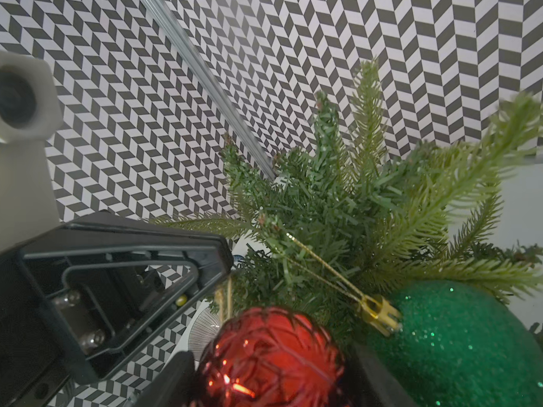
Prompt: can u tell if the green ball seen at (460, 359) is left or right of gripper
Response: right

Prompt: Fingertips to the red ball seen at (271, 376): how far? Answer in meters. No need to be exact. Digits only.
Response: 0.03

